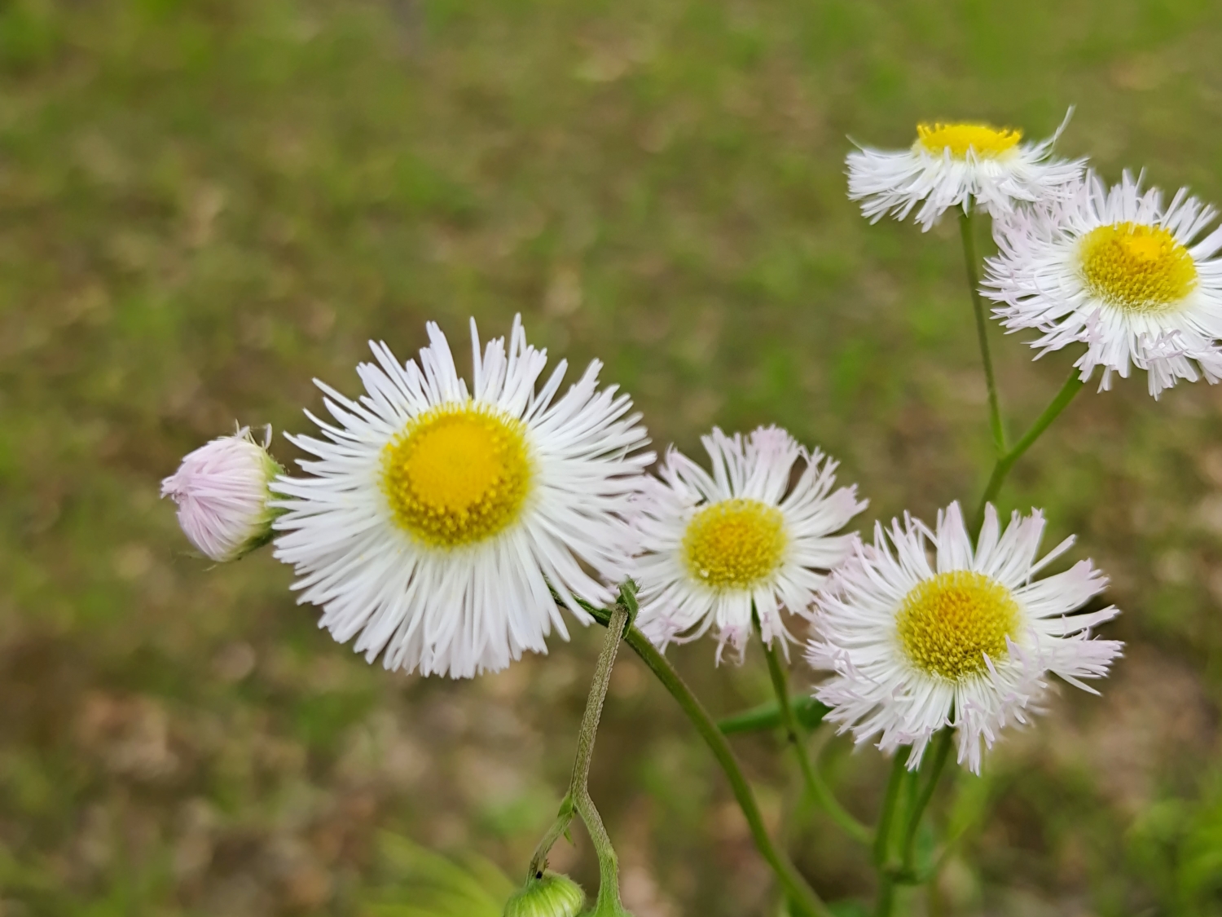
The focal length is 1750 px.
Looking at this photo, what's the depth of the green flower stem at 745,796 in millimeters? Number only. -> 108
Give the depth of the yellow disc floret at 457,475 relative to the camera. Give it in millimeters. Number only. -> 103
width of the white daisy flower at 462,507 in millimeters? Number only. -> 22
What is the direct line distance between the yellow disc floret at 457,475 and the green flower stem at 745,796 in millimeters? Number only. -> 26
